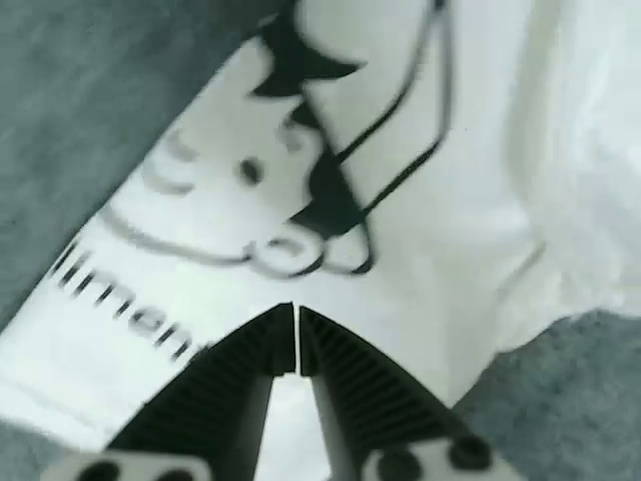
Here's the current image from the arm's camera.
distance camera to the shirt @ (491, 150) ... 16 cm
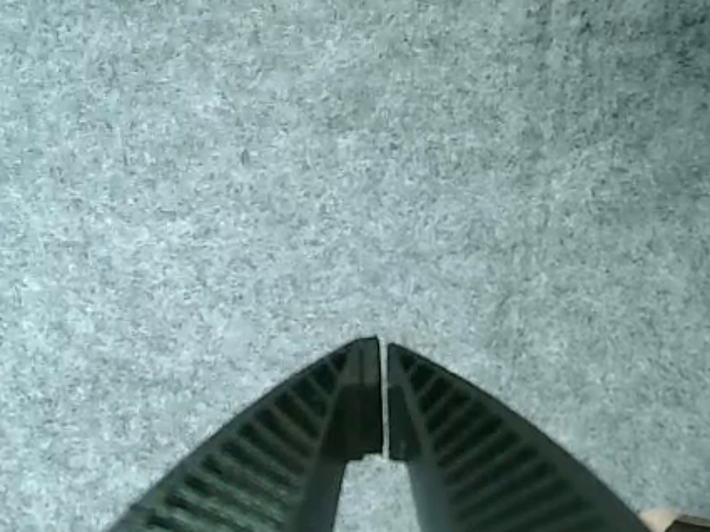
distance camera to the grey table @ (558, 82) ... 23 cm
